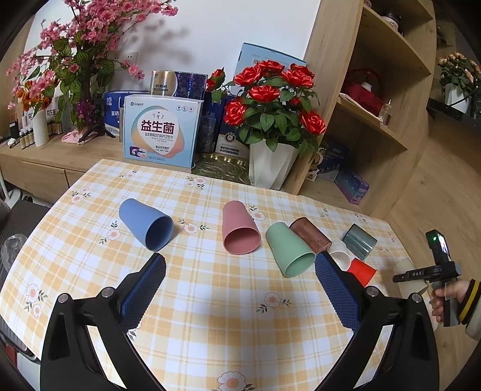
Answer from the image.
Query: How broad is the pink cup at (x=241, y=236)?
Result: 6.2 centimeters
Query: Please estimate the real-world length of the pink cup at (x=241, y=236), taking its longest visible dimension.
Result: 11.4 centimeters
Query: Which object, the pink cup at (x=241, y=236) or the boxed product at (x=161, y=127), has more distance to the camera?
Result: The boxed product
